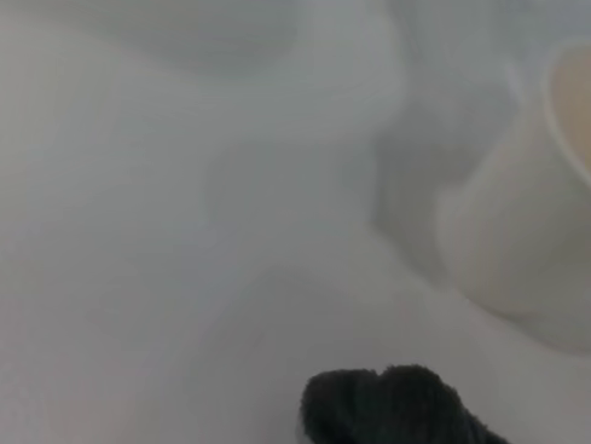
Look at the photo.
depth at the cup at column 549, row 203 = 0.22 m
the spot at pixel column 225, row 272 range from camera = 0.25 m
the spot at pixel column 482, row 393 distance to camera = 0.26 m
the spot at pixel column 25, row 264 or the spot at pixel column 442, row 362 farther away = The spot at pixel column 442, row 362
